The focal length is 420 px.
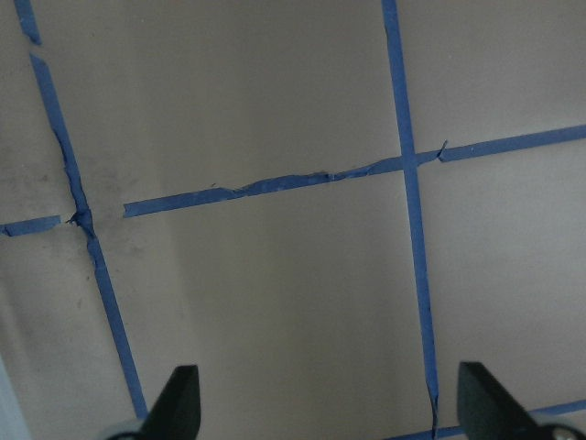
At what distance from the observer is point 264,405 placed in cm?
35.2

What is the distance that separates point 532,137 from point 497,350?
0.572 feet

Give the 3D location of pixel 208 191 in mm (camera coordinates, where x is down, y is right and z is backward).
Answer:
(-19, -66, -308)

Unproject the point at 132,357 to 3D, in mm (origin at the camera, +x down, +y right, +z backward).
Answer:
(111, -132, -335)

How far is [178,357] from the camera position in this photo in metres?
0.337

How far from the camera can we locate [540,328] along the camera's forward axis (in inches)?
13.76

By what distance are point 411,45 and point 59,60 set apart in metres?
0.238

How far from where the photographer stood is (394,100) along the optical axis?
300 millimetres

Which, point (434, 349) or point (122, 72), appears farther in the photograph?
point (434, 349)

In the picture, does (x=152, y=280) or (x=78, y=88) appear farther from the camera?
(x=152, y=280)

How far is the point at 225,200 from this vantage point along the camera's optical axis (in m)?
0.310

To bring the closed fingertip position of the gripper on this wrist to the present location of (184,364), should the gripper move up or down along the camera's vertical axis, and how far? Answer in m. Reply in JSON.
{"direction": "down", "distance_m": 0.058}

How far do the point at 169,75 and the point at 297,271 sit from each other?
0.168 m

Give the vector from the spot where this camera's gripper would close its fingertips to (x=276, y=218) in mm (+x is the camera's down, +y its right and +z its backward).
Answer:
(-59, -27, -156)

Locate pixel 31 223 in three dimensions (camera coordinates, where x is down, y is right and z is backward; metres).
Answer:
(0.004, -0.193, -0.306)

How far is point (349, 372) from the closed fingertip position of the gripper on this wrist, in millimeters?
204

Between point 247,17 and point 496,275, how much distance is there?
26.8cm

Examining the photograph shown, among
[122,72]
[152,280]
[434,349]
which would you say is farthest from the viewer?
[434,349]

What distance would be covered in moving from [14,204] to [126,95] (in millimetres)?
115

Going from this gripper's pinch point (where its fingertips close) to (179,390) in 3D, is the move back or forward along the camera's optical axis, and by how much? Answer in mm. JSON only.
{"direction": "back", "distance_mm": 34}

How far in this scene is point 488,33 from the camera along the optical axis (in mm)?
293

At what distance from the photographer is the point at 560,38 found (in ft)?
0.972

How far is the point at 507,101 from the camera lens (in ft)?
0.999

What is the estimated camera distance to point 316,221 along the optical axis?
0.318 metres

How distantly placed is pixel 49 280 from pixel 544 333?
39.5 cm

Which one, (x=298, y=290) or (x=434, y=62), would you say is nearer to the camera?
(x=434, y=62)

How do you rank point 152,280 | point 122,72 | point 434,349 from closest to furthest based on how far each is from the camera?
point 122,72
point 152,280
point 434,349
